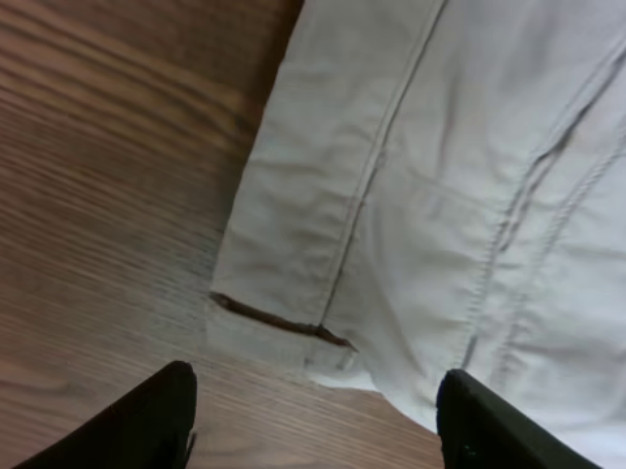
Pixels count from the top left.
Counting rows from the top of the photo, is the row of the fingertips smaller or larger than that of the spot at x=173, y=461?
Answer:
The row number is smaller for the fingertips.
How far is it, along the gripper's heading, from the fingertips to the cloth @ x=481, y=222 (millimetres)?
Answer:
83 millimetres more.
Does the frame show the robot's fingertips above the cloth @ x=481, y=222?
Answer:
No.
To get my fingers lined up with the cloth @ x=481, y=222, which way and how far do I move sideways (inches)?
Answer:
Roughly 2.5 inches right.
